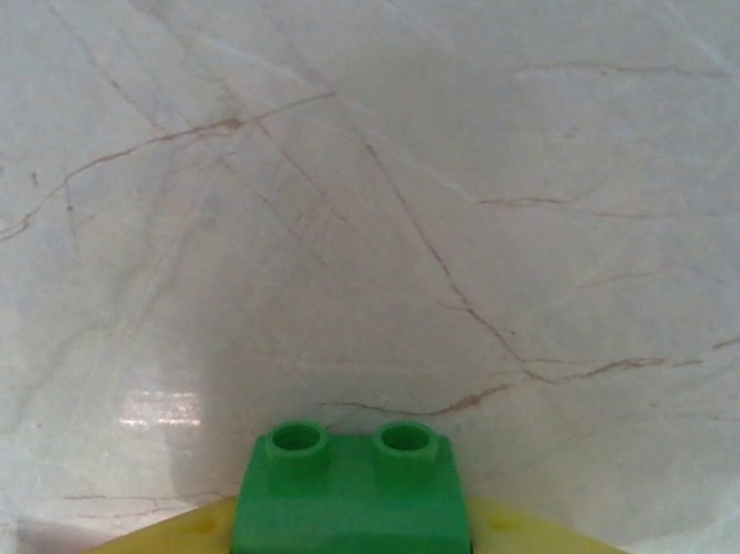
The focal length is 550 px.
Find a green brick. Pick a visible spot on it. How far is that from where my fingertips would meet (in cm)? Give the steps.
Where the fingertips would meet: pixel (347, 526), depth ≈ 9.3 cm
Green brick: pixel (353, 551), depth ≈ 7.0 cm
Forward = object depth - fingertip depth = 7.0 - 9.3 = -2.3 cm
Right of the fingertips ≈ 0.0 cm
Down from the fingertips ≈ -0.5 cm
Distance = √(forward² + right² + down²) = √((-2.3)² + 0.0² + (-0.5)²) = 2.4 cm
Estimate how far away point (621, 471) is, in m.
0.087
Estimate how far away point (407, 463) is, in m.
0.075
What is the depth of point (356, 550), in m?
0.070
